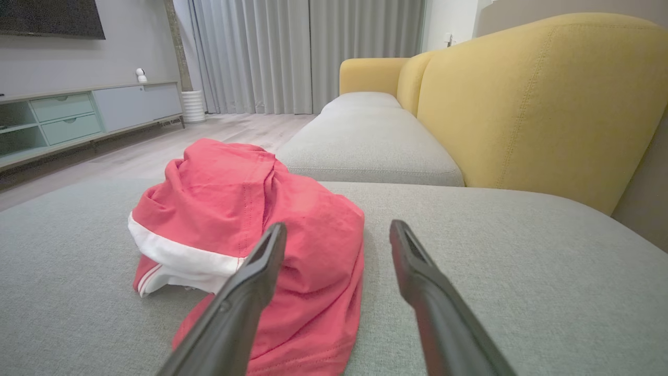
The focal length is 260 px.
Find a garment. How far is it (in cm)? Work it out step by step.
Pixel: (230, 192)
Endpoints: (144, 194), (358, 322)
Size in pixels = √((358 - 144)² + (322 - 194)²) = 249 px
Actual size ≈ 22.9 cm
Distance from the camera = focal length · actual size / size in pixels = 260 · 22.9 / 249 = 23.9 cm
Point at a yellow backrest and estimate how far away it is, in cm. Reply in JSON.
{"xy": [544, 94], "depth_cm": 49.3}
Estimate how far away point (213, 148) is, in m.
0.267
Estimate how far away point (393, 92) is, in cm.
271.7
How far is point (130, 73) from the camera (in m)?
2.531
